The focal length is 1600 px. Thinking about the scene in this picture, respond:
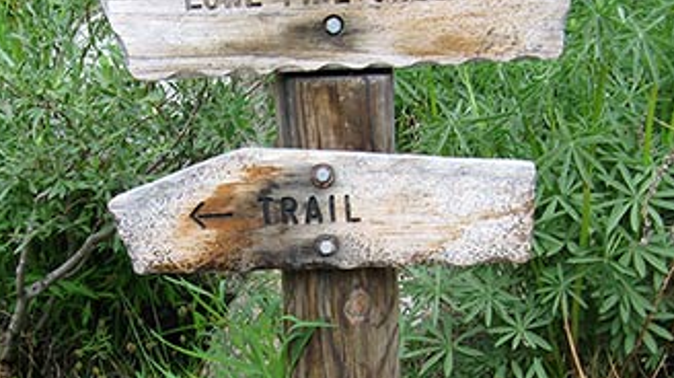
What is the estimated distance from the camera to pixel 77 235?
4.74 m

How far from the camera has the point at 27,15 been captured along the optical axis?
491 centimetres

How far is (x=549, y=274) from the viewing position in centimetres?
377

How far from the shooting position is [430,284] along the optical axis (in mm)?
3860

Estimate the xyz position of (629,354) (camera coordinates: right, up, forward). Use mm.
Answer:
(708, -401, 3927)

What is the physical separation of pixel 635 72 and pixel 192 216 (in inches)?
51.9

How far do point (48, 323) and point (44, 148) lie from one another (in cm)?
77

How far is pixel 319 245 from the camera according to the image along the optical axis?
3.01 meters

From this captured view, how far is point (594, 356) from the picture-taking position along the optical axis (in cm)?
393

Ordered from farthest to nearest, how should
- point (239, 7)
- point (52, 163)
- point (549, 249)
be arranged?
point (52, 163) > point (549, 249) > point (239, 7)

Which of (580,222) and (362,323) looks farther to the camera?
(580,222)

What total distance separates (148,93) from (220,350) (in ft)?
2.80

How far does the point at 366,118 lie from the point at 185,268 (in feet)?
1.45

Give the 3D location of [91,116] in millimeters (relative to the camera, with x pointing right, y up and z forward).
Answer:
(-687, 204, 4437)

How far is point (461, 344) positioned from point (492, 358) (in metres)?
0.17

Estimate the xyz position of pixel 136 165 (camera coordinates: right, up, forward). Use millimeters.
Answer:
(-568, 67, 4507)

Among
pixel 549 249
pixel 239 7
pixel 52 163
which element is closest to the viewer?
pixel 239 7

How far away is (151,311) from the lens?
503 cm

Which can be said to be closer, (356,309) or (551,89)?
(356,309)

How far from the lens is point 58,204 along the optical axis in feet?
15.0

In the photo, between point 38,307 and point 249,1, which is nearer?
point 249,1

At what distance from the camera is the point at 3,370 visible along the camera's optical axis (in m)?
4.87

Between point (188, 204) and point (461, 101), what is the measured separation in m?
1.35
